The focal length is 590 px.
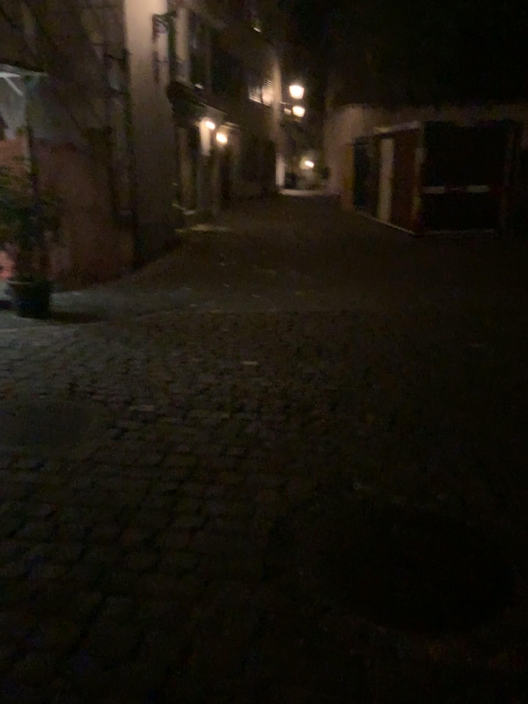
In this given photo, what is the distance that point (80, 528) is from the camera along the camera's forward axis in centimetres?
246

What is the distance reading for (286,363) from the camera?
4926mm

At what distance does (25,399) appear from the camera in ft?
13.0

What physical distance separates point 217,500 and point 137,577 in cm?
60

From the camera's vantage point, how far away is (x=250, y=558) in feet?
7.41

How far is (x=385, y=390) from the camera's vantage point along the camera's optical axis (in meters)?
4.22

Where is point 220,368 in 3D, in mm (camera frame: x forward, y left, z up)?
(4742, 346, -195)

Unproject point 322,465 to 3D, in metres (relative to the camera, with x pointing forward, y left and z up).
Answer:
(3.03, -0.30, -0.62)

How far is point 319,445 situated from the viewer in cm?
326

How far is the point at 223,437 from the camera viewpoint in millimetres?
3354

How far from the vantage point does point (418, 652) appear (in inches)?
70.9

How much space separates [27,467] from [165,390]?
132 centimetres

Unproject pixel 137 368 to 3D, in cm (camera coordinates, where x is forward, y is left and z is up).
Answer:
(473, 101, -19)

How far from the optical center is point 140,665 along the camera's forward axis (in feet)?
5.76

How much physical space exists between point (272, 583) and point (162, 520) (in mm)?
624
